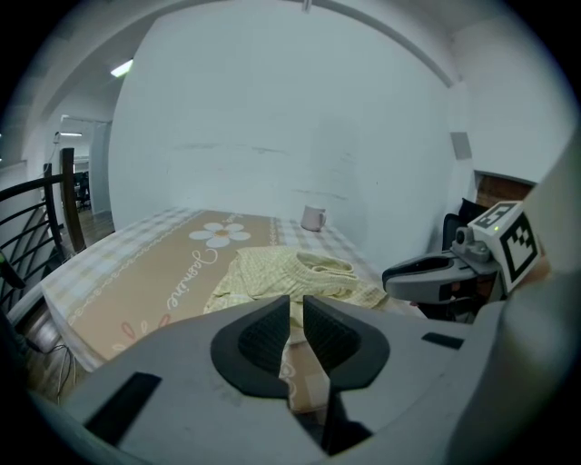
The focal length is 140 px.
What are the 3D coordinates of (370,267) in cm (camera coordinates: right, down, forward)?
(20.9, 9.7, 33.0)

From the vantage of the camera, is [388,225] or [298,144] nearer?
[298,144]

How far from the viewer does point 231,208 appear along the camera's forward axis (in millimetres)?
583

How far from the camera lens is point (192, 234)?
34.3cm

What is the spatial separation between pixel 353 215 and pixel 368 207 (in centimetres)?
9.5

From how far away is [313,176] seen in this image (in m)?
0.578

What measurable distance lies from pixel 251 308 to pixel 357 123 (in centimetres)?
77.4

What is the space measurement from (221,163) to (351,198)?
0.622 meters

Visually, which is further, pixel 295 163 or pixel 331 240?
pixel 295 163

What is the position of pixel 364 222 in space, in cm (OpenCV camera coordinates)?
(39.0, -4.9, 68.9)

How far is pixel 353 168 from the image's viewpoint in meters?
0.584

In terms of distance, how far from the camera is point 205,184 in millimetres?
531

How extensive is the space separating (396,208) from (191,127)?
112.9 cm

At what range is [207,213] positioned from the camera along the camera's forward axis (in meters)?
0.522

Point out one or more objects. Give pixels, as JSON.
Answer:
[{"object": "pants", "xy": [291, 272]}]

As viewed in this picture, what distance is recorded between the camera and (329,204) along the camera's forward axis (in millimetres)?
632

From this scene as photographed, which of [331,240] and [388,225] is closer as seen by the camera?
[331,240]

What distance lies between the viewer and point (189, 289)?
0.597ft
